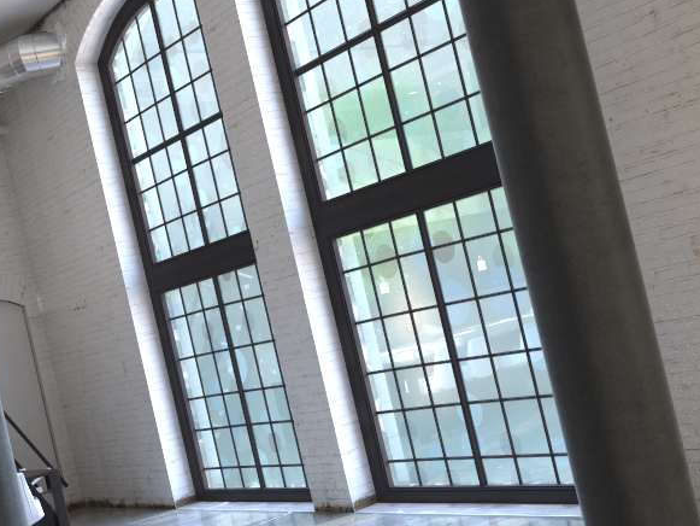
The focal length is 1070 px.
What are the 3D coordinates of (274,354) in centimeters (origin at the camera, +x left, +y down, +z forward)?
(69, 83, 977)

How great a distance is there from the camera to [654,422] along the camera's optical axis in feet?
15.6

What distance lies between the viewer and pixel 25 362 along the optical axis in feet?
41.9

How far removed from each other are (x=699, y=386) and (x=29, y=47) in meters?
8.03

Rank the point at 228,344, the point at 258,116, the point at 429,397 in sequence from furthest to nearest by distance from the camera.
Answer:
the point at 228,344, the point at 258,116, the point at 429,397

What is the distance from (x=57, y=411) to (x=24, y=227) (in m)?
2.25

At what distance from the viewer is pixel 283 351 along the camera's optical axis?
9077 millimetres

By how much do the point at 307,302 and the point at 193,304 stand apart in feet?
7.68

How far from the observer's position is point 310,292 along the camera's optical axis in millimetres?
8772

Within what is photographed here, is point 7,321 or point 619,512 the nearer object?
point 619,512

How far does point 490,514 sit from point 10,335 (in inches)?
288

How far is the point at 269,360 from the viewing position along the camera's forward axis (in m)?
9.85

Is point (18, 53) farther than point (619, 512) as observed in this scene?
Yes

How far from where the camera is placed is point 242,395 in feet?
33.6

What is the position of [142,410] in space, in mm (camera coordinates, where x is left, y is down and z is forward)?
(2179, 1552, 11248)

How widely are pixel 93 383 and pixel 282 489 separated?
321 centimetres

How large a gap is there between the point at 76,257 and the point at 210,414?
8.24 feet

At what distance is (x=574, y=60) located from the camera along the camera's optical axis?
484 cm

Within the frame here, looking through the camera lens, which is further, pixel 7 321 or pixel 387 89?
pixel 7 321

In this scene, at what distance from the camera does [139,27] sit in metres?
10.7

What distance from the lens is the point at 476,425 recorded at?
7.88 meters

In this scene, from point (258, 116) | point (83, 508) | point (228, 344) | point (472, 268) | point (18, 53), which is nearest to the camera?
point (472, 268)

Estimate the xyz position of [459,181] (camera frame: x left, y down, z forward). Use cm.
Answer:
(-77, -57, 753)
